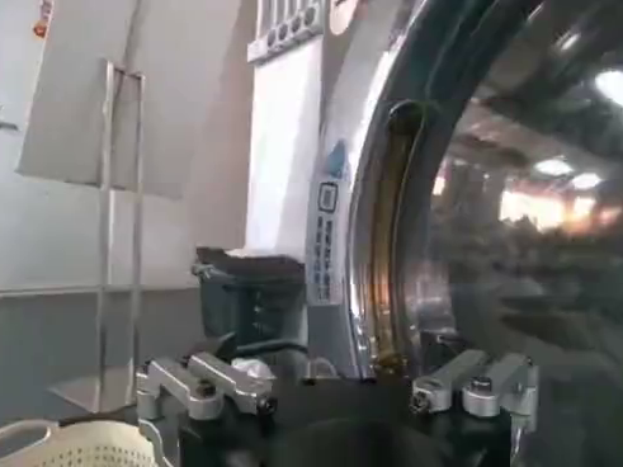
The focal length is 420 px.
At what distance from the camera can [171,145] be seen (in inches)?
53.75

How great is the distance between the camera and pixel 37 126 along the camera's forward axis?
1086 mm

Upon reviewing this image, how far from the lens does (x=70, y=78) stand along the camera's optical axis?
1117 mm

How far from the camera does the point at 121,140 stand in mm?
1238

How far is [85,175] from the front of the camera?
118.8 centimetres

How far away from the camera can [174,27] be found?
130.1cm

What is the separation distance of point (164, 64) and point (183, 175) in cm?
34.8

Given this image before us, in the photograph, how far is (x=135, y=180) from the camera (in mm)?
1288

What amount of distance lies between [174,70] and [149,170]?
1.063ft

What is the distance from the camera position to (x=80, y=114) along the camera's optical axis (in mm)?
1151

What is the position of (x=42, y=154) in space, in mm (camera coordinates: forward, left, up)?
(1103, 709, 208)

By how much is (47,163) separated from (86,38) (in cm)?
35.0

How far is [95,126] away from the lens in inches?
46.49

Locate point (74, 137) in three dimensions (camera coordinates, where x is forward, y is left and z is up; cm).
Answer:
(115.0, 65.1, 26.2)

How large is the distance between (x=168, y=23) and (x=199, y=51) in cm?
12.6

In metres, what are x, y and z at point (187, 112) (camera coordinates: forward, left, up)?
(1.383, 0.408, 0.396)

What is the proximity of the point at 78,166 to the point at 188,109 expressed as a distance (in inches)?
15.55
